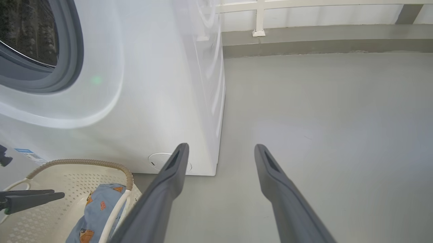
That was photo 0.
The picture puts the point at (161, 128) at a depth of 30.0 centimetres.
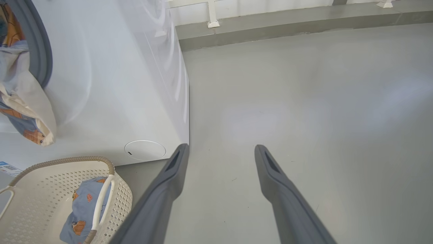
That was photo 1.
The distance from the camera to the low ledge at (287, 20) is 94.8 centimetres.
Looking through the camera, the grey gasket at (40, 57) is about 25.2 centimetres away.
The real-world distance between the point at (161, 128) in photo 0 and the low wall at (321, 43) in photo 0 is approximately 91.2 centimetres.
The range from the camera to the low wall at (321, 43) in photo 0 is 81.8 centimetres.
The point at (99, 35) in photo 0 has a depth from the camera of 20.7 centimetres.
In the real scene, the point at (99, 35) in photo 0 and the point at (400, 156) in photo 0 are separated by 70.6 centimetres, point to point.
